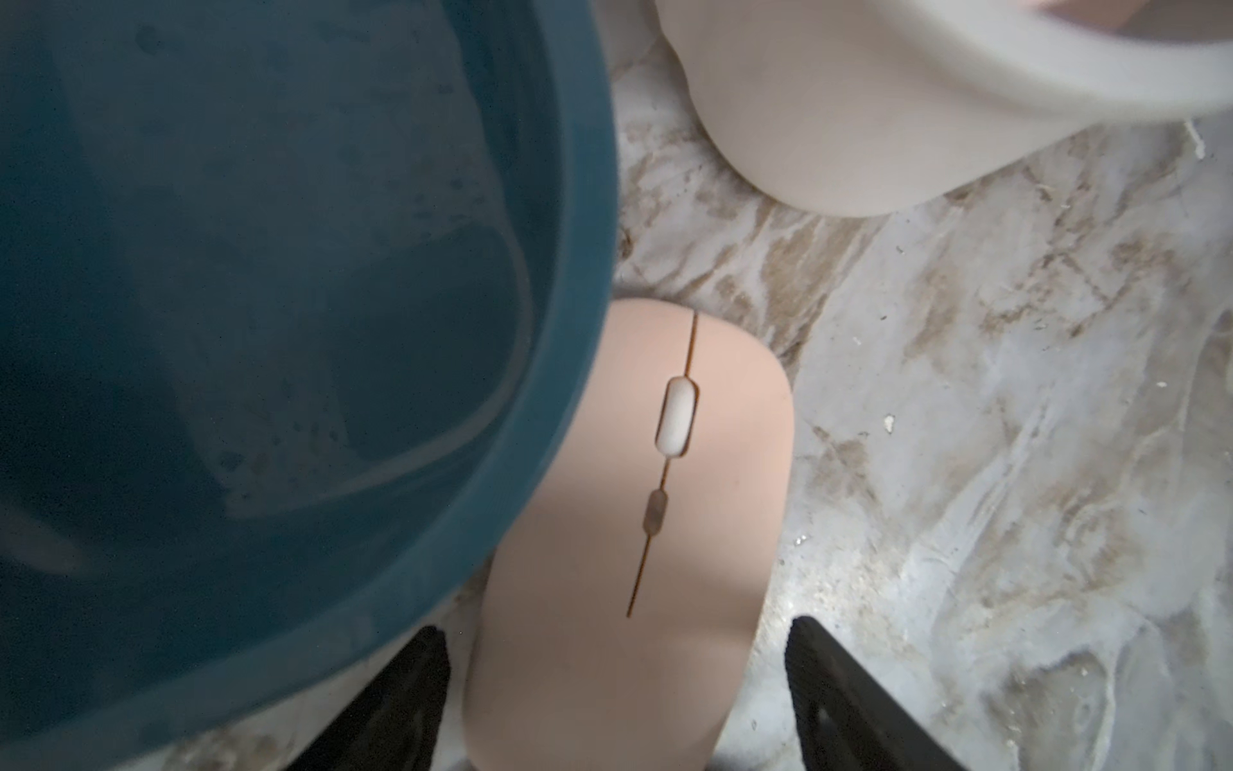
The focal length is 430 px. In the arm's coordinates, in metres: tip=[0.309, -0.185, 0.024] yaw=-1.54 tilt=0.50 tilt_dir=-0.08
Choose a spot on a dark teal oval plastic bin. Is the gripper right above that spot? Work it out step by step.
Dark teal oval plastic bin: pixel (310, 191)
Spot straight below the gripper: (609, 645)
Gap right in the image ~ -0.068 m
Gap up in the image ~ 0.096 m
Image right, in the arm's axes = (cos(yaw), sin(yaw)) = (cos(-1.54), sin(-1.54)) = (0.031, -1.000)
Image up, in the arm's axes = (-sin(yaw), cos(yaw)) = (1.000, 0.031)
Move = gap right * image right + gap up * image up = -0.068 * (0.031, -1.000) + 0.096 * (1.000, 0.031) = (0.094, 0.071) m
New position = tip + move = (0.309, -0.185) + (0.094, 0.071) = (0.403, -0.114) m
Length of the move = sqrt(0.094**2 + 0.071**2) = 0.118 m
Lined up (within 0.02 m)? 0.118 >= 0.02, so no
